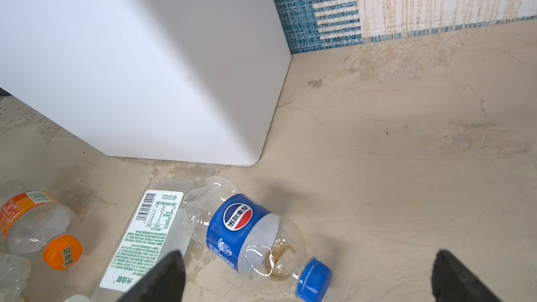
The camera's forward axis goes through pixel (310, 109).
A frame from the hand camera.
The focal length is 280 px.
Q1. Taking the camera as the origin, where is the labelled bottle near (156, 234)? Express it as x, y, z in centimetres along x right, y down, z forward.
A1. (-15.7, 11.8, 29.0)

Q2. Express the location of the blue label relative to the camera as a 3D vector in centimetres, with the axes being x right, y down, z forward.
A2. (-6.4, 8.8, 26.2)

